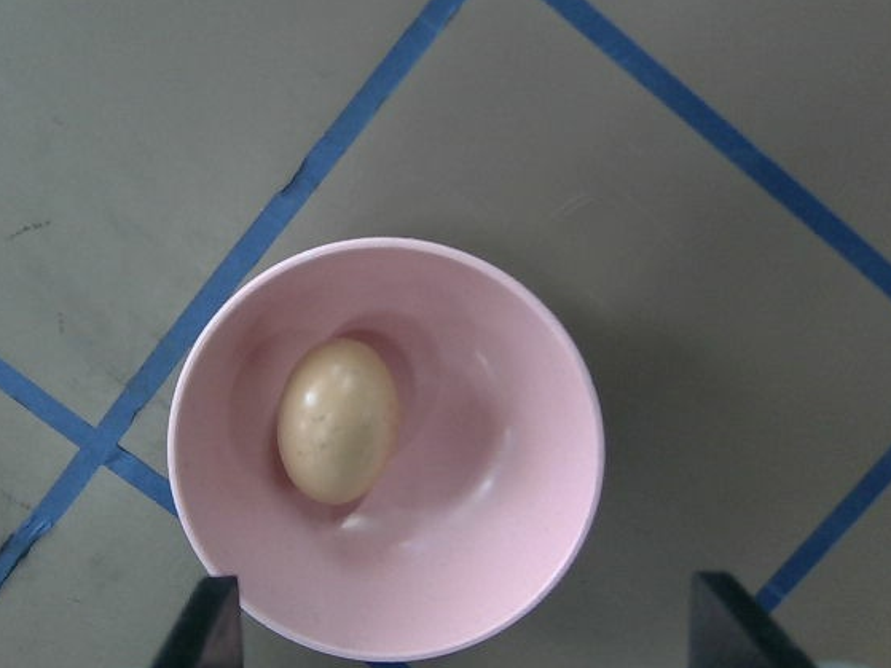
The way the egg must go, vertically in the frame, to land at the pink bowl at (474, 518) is down.
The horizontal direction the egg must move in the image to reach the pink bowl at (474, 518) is right.
